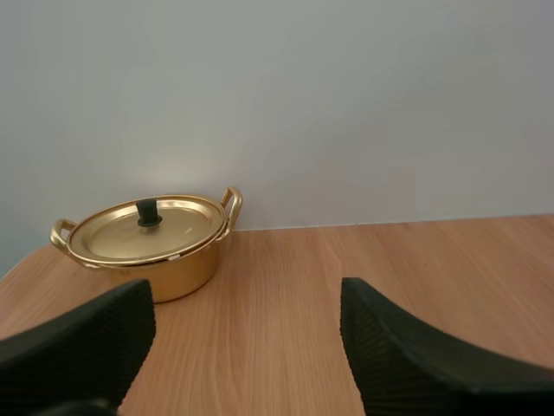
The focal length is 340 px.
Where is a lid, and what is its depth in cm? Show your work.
Pixel: (149, 230)
Opposite edges: (67, 246), (225, 214)
Size in the image = sqrt((225 - 67)**2 + (246 - 214)**2) = 161 px
Physical size ~ 16.9 cm
Depth = focal length * physical size / size in the image = 340 * 16.9 / 161 = 35.7 cm
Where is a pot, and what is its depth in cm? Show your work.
Pixel: (164, 238)
Opposite edges: (143, 198), (159, 302)
Size in the image = sqrt((159 - 143)**2 + (302 - 198)**2) = 105 px
Physical size ~ 11.7 cm
Depth = focal length * physical size / size in the image = 340 * 11.7 / 105 = 37.9 cm
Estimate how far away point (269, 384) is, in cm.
28.7
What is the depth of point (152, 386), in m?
0.289
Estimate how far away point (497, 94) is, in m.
0.429
